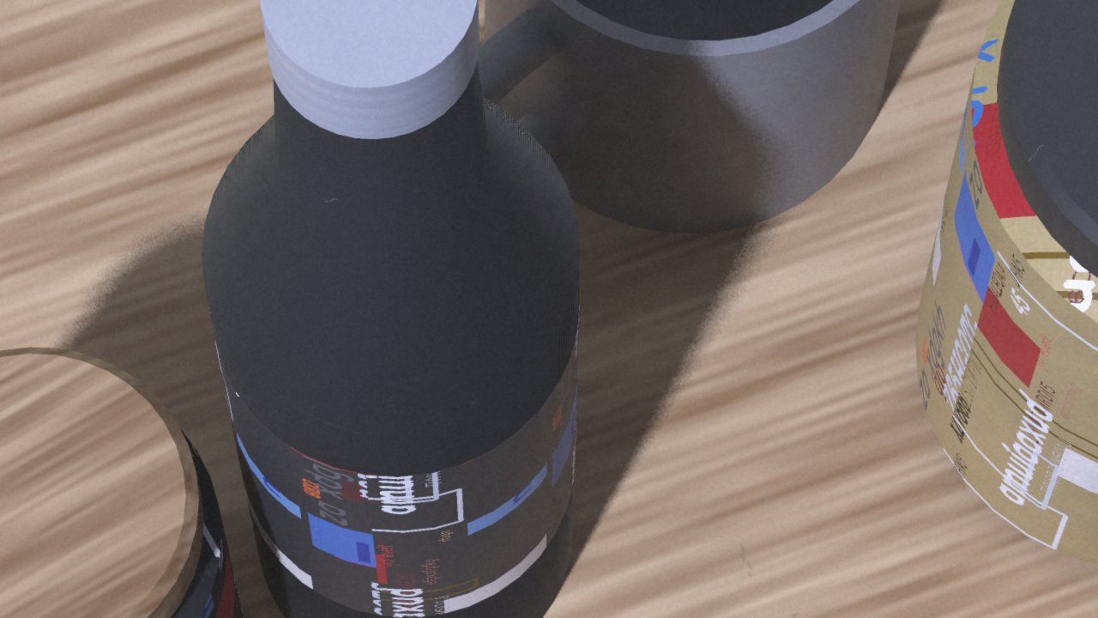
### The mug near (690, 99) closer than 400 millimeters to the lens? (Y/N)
N.

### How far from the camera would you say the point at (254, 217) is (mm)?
620

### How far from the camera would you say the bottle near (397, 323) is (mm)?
617

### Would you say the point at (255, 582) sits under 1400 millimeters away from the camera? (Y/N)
Y.

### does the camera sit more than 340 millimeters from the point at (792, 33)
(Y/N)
Y.

